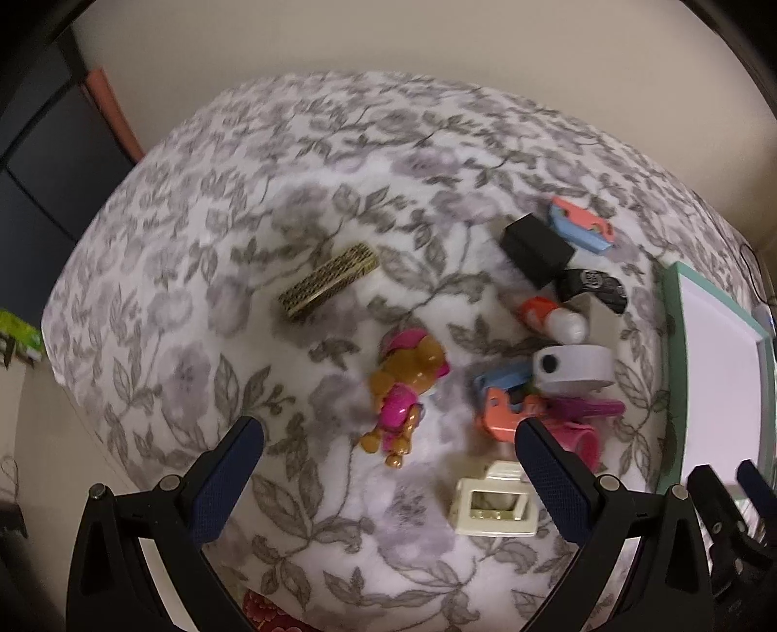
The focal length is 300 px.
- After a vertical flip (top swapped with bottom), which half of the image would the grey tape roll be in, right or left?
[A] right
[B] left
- [A] right
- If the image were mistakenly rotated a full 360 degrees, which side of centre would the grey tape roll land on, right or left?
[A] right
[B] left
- [A] right
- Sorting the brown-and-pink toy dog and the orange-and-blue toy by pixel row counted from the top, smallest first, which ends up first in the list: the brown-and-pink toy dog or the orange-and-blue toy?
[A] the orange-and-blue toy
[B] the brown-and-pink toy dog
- [A] the orange-and-blue toy
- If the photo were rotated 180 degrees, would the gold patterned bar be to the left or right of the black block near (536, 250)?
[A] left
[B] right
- [B] right
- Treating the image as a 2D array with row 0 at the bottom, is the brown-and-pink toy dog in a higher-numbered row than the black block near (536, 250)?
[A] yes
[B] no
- [B] no
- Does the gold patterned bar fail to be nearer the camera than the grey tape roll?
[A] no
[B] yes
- [B] yes
